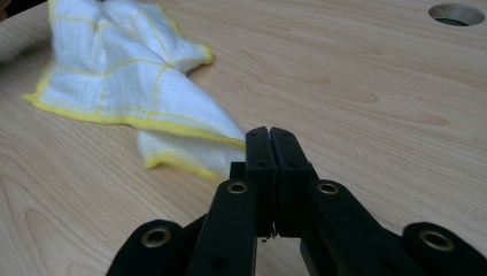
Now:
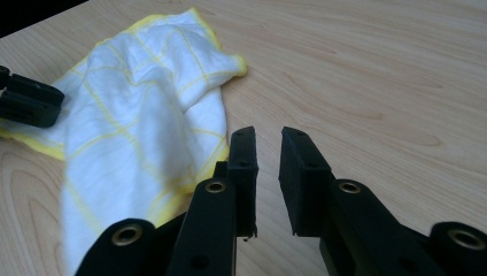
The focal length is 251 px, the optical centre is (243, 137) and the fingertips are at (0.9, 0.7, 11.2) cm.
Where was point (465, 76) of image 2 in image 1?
[402, 43]
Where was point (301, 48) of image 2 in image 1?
[259, 28]
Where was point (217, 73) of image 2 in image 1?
[183, 59]
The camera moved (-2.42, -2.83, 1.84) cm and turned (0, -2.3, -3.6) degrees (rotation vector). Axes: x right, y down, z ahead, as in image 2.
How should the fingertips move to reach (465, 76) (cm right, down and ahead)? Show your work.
Same point in image 1: (402, 43)
Lens distortion: small
Corrected for the turn = (402, 43) rotated by (0, 2.3, 3.6) degrees = (422, 51)
Parallax in x = 422 − 465 = -43 px
Pixels from centre = 422 − 243 = 179 px
Depth = (focal length × move right − pixels from centre × move ahead) / parallax = (251 × (-2.42) − 179 × 1.84) / (-43) = (-607.42 − 329.36) / (-43) = -936.78 / (-43) = 21.8 cm
Right of the camera ≈ 19.6 cm
Down from the camera ≈ -5.4 cm
Offset = (right, down, depth) − fingertips = (19.6, -5.4, 21.8) − (0.9, 0.7, 11.2) = (18.7, -6.1, 10.6) cm
Would the fingertips close on that exact spot? no
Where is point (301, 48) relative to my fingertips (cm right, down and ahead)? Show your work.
Same point in image 1: (259, 28)
Lens distortion: small
Corrected for the turn = (259, 28) rotated by (0, 2.3, 3.6) degrees = (276, 29)
Parallax in x = 276 − 301 = -25 px
Pixels from centre = 276 − 243 = 33 px
Depth = (focal length × move right − pixels from centre × move ahead) / parallax = (251 × (-2.42) − 33 × 1.84) / (-25) = (-607.42 − 60.72) / (-25) = -668.14 / (-25) = 26.7 cm
Right of the camera = (x − centre x) × depth / focal length = (301 − 243) × 26.7 / 251 = 6.2 cm
Down from the camera = (y − centre y) × depth / focal length = (48 − 137) × 26.7 / 251 = -9.5 cm
Offset = (right, down, depth) − fingertips = (6.2, -9.5, 26.7) − (0.9, 0.7, 11.2) = (5.3, -10.2, 15.5) cm
Would the fingertips close on that exact spot? no
